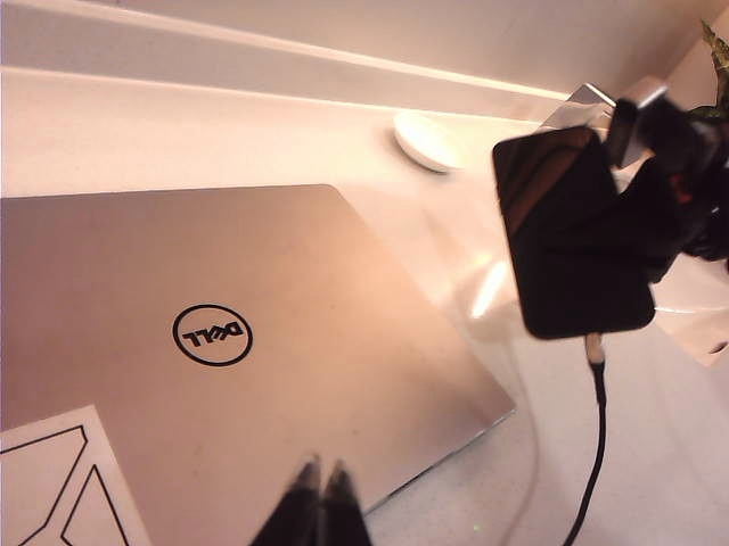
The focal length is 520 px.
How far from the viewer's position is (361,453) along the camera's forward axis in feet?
0.847

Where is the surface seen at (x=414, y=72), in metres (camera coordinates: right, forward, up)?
(0.049, 0.639, 0.250)

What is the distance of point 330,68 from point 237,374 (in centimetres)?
40.2

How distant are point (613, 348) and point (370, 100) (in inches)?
15.28

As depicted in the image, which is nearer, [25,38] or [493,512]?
[493,512]

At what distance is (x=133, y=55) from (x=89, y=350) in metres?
0.294

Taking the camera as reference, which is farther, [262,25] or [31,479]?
[262,25]

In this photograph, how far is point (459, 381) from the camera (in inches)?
12.84

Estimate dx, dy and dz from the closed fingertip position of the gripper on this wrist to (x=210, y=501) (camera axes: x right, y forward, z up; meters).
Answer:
(-0.057, 0.116, -0.054)

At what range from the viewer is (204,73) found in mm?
473

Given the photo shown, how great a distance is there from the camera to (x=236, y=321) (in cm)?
28.1

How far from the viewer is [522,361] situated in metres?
0.406

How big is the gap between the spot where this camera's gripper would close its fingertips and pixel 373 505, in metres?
0.164

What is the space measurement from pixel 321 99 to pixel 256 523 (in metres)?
0.471

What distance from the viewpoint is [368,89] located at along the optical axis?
2.001ft

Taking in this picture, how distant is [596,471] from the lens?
35.3 cm

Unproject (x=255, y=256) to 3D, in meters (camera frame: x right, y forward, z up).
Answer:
(-0.074, 0.323, 0.011)

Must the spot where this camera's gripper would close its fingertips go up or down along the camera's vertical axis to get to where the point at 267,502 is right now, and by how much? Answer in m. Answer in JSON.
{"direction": "down", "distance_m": 0.059}

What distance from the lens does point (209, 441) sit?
22.8 centimetres

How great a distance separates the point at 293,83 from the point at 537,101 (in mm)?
491

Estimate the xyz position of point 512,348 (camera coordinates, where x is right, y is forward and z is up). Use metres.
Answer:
(0.110, 0.411, -0.059)

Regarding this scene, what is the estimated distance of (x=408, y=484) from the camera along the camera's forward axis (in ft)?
0.864

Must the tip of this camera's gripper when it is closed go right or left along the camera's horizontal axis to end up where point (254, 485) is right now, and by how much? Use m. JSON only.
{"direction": "left", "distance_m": 0.042}

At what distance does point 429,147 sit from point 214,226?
0.349 m

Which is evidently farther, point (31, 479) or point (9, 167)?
point (9, 167)

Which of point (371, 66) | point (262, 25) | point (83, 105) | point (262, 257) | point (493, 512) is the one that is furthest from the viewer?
point (371, 66)

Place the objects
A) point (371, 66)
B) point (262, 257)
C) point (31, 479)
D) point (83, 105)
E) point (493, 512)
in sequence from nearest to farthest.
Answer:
1. point (31, 479)
2. point (493, 512)
3. point (262, 257)
4. point (83, 105)
5. point (371, 66)
